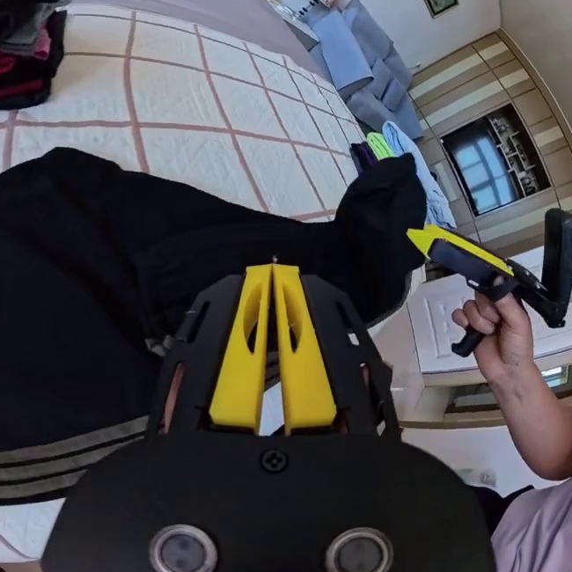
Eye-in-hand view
[request] Compute the depth of point x=347, y=82 in camera coordinates.
[reply] 141.5 cm
[request] For point x=426, y=297 and point x=55, y=363, which is farther from the camera?
[reply] point x=426, y=297
[request] Tell me which of point x=470, y=204 and point x=121, y=301 is more distant from the lens.
[reply] point x=470, y=204
[request] how about point x=128, y=308, is it farther than 11 cm from the camera
Yes or no?
[reply] yes
[request] Taking depth into account, what's the distance between point x=128, y=308 and point x=470, y=204?
[reply] 398.3 cm
[request] depth of point x=152, y=360
[reply] 21.3 cm
[request] Distance of point x=426, y=297 relative to point x=152, y=360?
[reply] 251.5 cm
